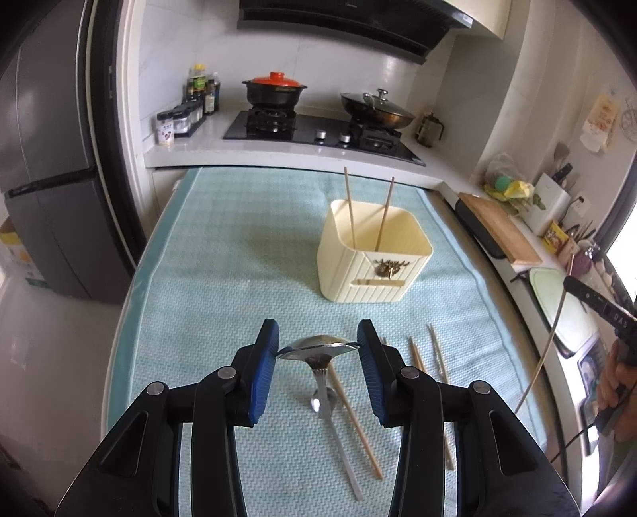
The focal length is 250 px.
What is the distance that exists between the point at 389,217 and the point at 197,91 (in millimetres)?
989

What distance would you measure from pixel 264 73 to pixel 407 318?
119.0cm

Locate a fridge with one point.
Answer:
(52, 179)

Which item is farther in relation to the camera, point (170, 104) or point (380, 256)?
point (170, 104)

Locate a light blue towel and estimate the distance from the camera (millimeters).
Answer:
(223, 278), 409 millimeters

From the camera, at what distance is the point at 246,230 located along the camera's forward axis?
510mm

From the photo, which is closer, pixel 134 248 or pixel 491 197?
pixel 134 248

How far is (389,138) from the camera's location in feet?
2.961

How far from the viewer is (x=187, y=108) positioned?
0.656 meters

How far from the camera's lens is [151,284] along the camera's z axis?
0.363 m

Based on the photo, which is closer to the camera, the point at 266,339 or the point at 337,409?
the point at 266,339

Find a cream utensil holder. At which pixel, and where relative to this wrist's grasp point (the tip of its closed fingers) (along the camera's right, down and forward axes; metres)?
(372, 255), offset (0.079, -0.047, 0.208)

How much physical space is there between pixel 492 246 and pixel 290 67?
1.137 metres

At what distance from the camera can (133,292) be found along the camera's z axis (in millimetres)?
347

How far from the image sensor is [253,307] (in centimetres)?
38.8

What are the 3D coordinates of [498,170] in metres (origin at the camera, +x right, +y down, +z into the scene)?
(0.775, -0.398, 0.784)

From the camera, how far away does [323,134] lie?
775 mm

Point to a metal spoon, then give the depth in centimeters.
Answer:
(317, 346), 10.8 centimeters

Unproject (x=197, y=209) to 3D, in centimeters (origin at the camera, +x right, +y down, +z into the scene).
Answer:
(-28.2, -12.8, 52.7)

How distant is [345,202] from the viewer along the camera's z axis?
1.383ft

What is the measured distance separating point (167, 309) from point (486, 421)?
1.375 ft
